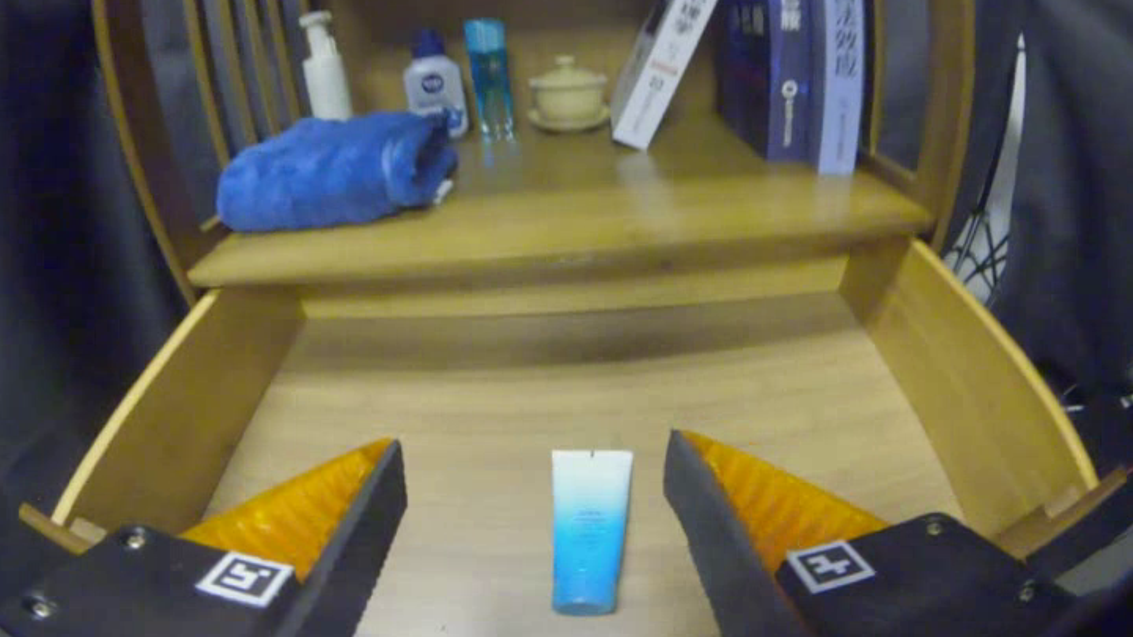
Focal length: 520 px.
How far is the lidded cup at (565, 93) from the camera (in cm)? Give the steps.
Real size ≈ 7.8 cm
Edge pixels: (529, 93), (608, 93)
Size in pixels = 608 - 529 = 79 px
Distance = focal length * real size / size in pixels = 520 * 7.8 / 79 = 51.3 cm
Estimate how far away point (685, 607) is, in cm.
19.0
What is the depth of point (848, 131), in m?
0.339
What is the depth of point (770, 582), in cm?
6.6
